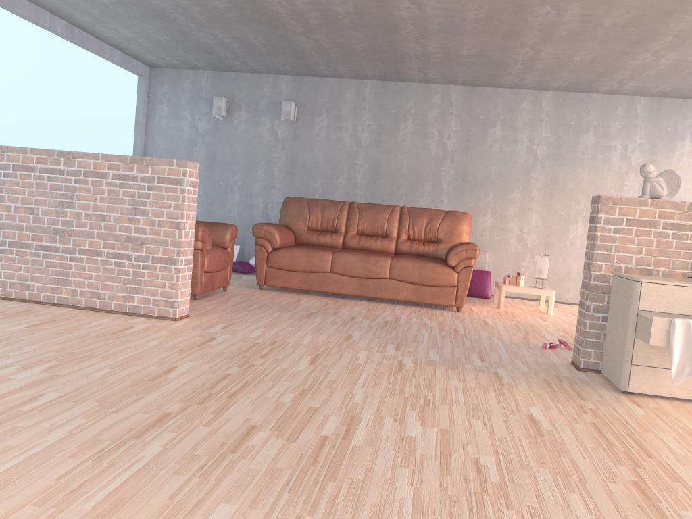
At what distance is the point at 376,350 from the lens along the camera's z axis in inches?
143

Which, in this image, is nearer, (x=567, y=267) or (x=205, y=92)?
(x=567, y=267)

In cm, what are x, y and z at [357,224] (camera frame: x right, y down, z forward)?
(12, -38, 637)

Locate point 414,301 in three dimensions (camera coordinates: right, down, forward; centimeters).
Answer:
(65, 40, 564)

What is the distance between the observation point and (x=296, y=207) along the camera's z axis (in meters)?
6.51

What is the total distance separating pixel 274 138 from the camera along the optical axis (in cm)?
752

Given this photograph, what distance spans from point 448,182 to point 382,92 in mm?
1360

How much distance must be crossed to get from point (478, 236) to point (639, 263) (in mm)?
3720

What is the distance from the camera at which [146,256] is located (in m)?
3.97

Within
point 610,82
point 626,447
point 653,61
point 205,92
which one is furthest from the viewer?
point 205,92

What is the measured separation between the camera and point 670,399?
3.13 m

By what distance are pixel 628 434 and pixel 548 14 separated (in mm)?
3361

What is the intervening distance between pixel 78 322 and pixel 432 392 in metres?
2.22

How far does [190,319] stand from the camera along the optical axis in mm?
4050

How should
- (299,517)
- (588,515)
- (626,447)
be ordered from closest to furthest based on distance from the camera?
(299,517)
(588,515)
(626,447)

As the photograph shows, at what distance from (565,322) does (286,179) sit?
12.3 feet

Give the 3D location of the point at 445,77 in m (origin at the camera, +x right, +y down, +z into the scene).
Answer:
(1.13, -2.07, 6.82)

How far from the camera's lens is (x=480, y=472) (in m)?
1.96

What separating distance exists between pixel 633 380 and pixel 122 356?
2.61m

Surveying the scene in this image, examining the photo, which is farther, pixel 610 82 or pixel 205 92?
pixel 205 92

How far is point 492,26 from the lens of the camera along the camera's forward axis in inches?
195

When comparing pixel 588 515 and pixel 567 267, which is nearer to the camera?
pixel 588 515

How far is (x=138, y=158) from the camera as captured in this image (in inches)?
155
